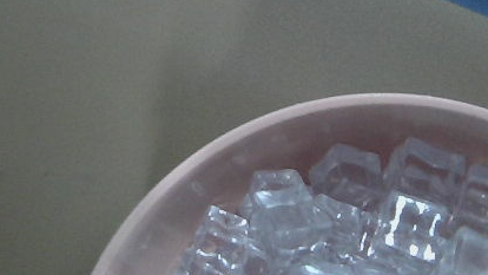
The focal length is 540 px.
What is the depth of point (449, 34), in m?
0.270
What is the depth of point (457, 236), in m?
0.204
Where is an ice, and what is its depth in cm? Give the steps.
Pixel: (349, 172)
Opposite edges: (316, 164), (386, 186)
Span in pixels = √((386 - 316)² + (186 - 164)²) = 73 px
Actual span ≈ 2.9 cm
Depth = focal length · actual span / span in pixels = 540 · 2.9 / 73 = 21.5 cm
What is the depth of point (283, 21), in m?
0.273
